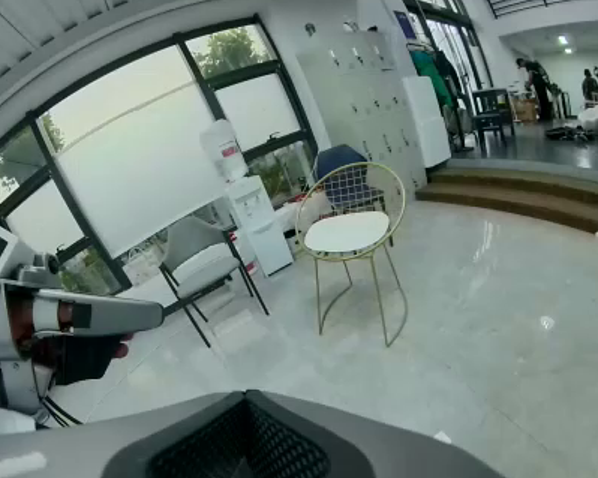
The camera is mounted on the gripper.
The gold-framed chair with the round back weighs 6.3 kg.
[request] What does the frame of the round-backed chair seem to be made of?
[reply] Metal wire
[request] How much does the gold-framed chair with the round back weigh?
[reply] 6.3 kg
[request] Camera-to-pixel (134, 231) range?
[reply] 6.2 feet
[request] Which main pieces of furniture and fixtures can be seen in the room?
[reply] Chairs, lockers, a water dispenser, windows and steps
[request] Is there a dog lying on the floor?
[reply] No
